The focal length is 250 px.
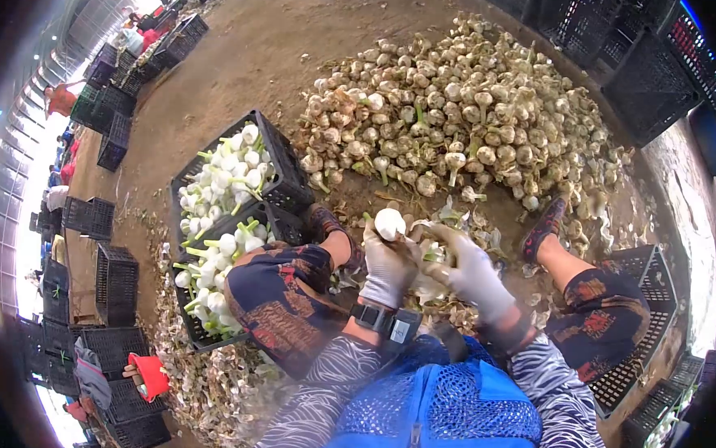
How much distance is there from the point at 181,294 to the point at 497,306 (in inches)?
33.30

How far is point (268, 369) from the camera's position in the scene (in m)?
0.613

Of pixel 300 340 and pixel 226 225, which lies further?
pixel 226 225

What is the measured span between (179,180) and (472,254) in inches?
36.80

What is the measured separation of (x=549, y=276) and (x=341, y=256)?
625 millimetres

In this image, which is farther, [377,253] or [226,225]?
[226,225]

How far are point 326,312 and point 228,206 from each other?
19.32 inches

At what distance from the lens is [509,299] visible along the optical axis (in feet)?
0.955

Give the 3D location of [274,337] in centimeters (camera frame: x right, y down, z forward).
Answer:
(-12.2, 16.4, 32.3)

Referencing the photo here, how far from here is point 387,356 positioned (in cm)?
32.8

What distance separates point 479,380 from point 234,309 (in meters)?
0.347

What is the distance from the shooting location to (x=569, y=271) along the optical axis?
1.309 feet

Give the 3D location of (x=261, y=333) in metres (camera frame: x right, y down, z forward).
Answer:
(-0.141, 0.158, 0.318)

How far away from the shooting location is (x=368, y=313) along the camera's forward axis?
336 mm

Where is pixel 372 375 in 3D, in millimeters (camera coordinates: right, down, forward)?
(19, 223, 319)

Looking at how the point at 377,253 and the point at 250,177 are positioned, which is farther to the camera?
the point at 250,177

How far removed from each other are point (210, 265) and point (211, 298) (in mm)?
96

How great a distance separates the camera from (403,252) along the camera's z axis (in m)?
0.406

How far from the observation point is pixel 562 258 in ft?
1.436

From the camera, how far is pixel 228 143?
0.644 metres

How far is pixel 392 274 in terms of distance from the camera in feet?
1.183
